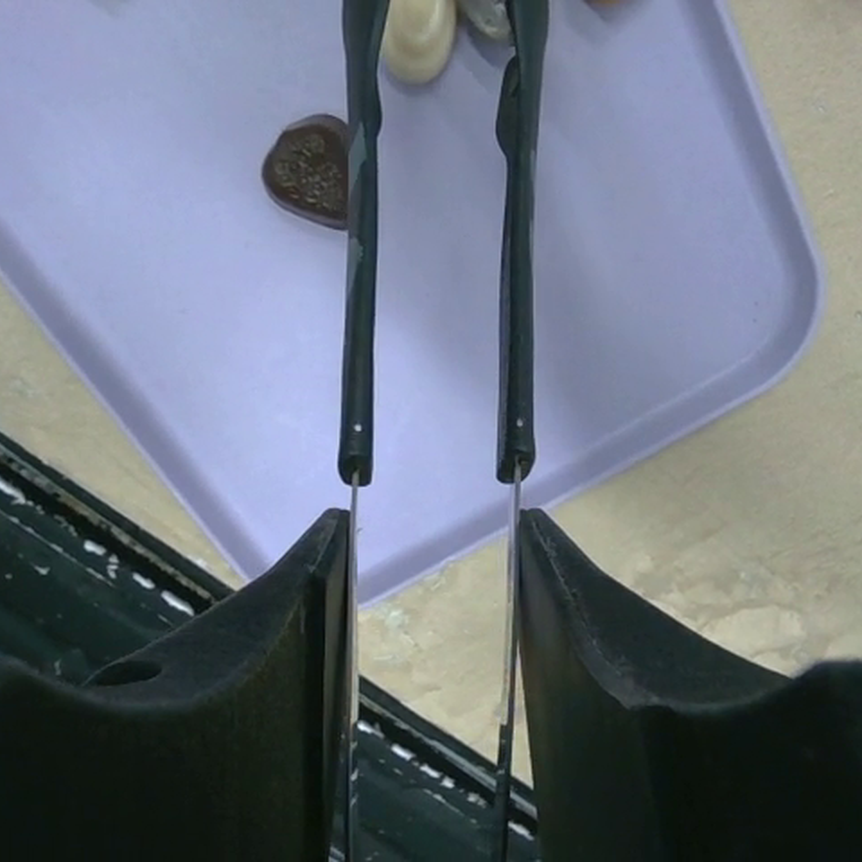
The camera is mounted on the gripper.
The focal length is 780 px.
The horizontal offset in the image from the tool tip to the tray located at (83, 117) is 103 millimeters left.
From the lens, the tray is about 226 millimeters away.
